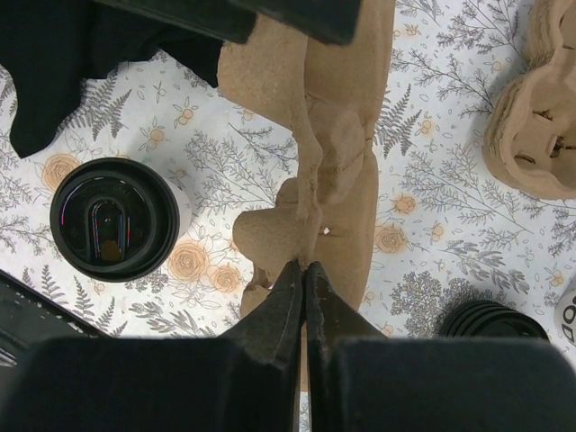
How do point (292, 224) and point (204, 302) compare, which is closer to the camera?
point (292, 224)

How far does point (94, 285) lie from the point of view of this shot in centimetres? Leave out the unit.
39.8

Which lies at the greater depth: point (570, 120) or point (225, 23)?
point (570, 120)

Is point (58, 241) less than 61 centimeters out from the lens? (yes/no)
Yes.

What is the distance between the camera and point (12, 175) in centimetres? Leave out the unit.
38.9

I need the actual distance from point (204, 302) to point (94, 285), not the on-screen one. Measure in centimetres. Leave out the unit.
11.1

